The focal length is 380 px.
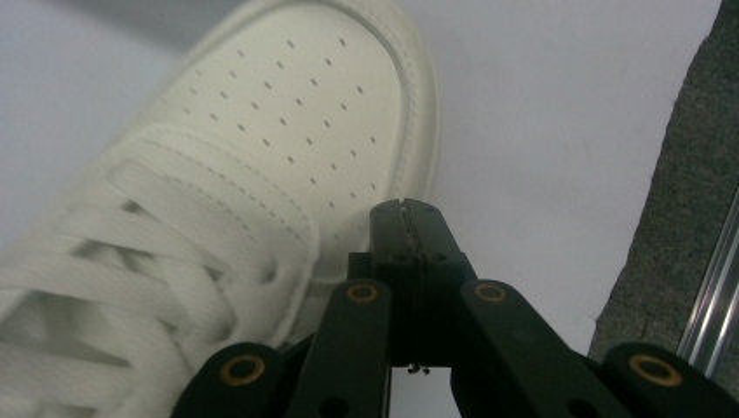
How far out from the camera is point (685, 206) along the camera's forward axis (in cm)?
74.6

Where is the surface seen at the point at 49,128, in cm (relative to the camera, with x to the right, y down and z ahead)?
(-13.9, -3.5, 16.4)

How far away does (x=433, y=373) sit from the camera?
16.2 centimetres

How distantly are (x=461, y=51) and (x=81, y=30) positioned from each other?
0.169m

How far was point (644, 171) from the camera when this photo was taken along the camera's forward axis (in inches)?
6.59

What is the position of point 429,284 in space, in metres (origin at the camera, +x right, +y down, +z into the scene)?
(0.013, 0.016, 0.079)

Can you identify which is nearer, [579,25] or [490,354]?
[490,354]

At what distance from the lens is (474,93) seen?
16.8 centimetres

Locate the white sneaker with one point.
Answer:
(262, 175)

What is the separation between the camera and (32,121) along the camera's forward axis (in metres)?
0.164

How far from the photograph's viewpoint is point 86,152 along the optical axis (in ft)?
0.538

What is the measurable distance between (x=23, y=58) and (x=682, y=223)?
97.2 cm

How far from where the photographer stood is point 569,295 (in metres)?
0.164

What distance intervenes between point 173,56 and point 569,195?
186 mm

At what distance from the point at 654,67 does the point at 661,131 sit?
3.0 cm

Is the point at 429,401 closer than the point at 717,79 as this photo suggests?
Yes

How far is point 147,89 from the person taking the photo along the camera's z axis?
16.6cm

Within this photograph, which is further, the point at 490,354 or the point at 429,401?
the point at 429,401
